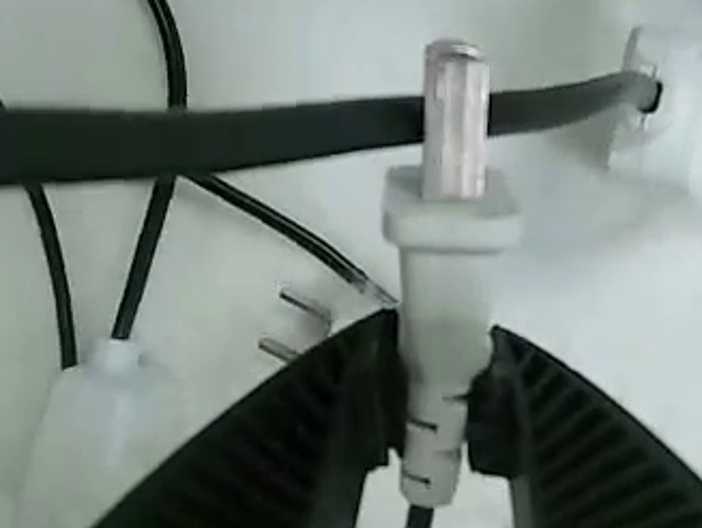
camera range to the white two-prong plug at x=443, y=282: 0.12 m
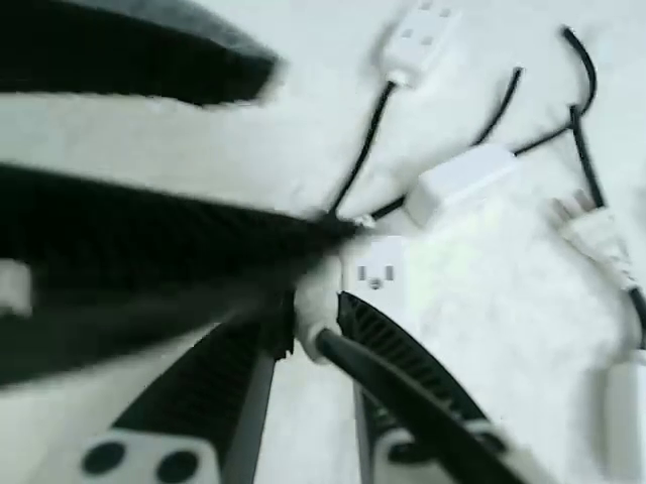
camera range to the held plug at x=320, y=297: 0.12 m
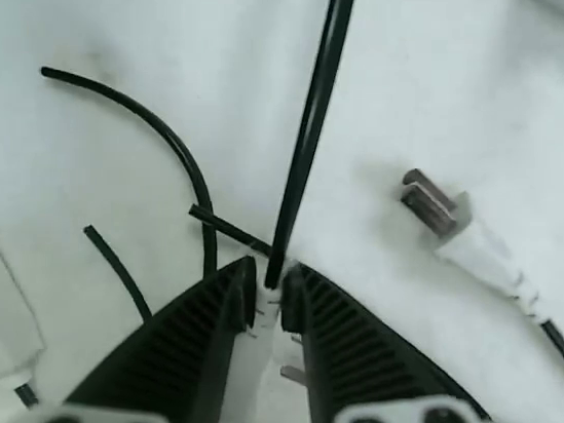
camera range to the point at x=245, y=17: 0.15 m
